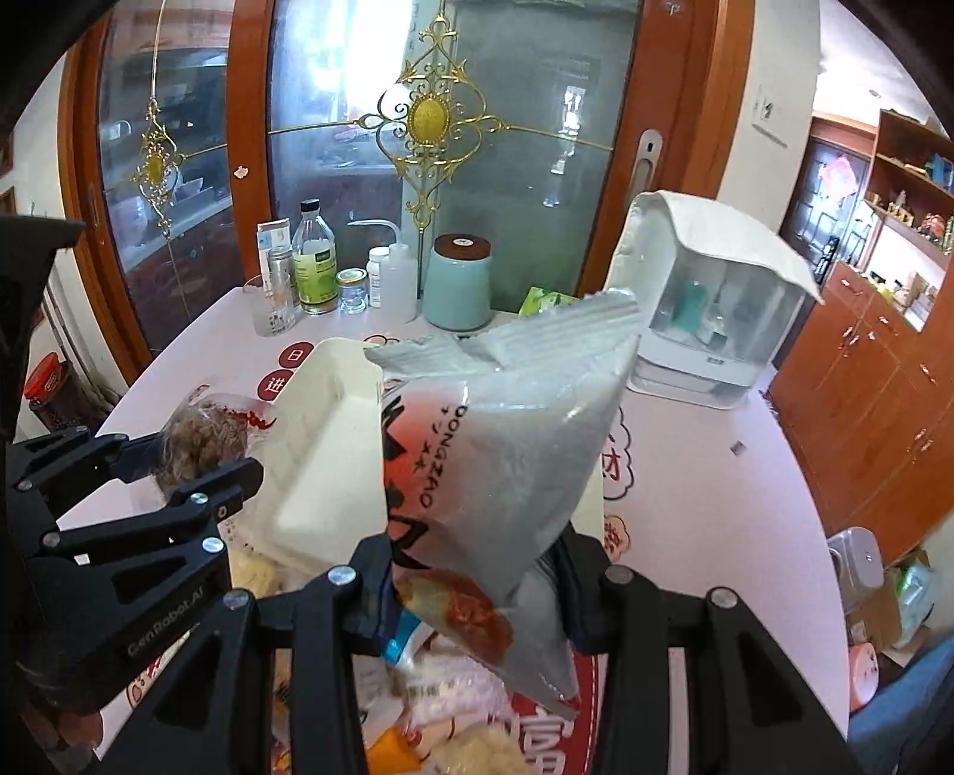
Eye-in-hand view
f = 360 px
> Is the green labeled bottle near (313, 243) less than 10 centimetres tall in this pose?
No.
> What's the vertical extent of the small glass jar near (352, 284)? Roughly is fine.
6 centimetres.
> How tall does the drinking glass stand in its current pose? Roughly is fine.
7 centimetres.
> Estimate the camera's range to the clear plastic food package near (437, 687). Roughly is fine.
21 centimetres.
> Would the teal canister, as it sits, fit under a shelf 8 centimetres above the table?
No.
